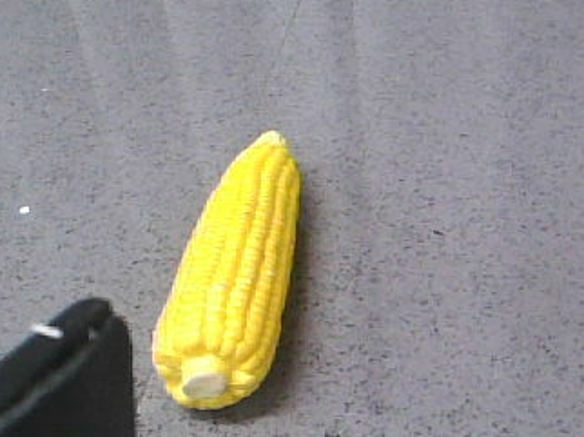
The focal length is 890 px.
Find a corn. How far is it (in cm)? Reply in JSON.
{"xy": [214, 336], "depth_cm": 34.9}
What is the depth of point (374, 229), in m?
0.470
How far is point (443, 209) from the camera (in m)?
0.483
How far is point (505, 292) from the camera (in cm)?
42.4
